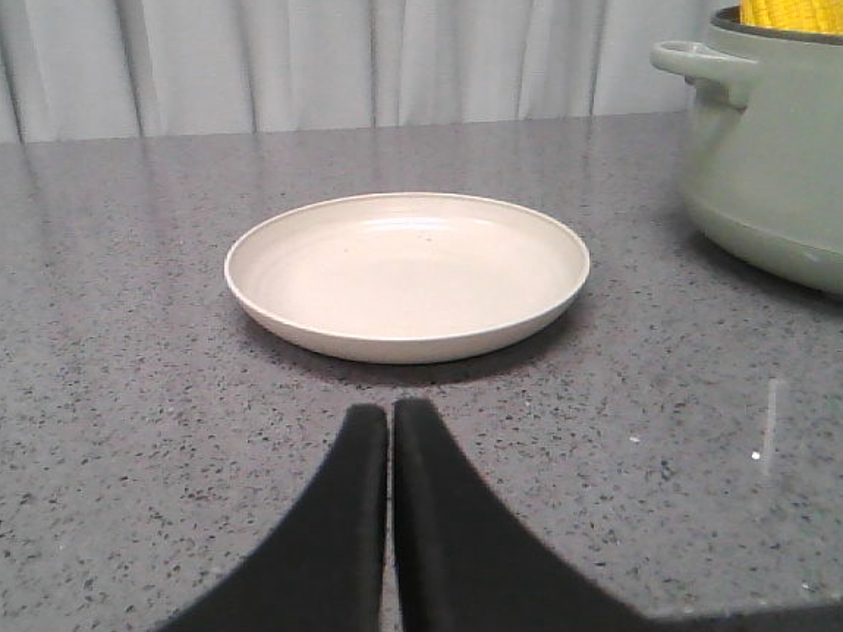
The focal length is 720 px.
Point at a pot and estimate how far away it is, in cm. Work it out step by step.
Position in the image: (776, 178)
Edges: (761, 28), (761, 267)
Apparent size = 267 - 28 = 239 px
Physical size ~ 12.4 cm
Distance from the camera = focal length * physical size / apparent size = 720 * 12.4 / 239 = 37.4 cm
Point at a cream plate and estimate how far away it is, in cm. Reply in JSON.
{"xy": [371, 277], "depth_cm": 42.0}
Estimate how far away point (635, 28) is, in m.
0.775
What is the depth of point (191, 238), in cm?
50.8
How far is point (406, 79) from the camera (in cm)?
78.0
